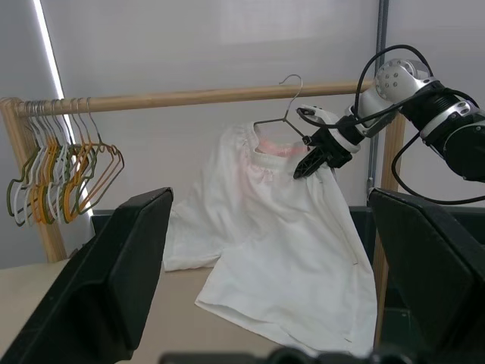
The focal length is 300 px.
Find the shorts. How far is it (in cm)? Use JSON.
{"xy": [265, 227], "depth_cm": 58.0}
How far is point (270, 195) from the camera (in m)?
0.572
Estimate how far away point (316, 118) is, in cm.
51.3
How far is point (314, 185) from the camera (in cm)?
52.7
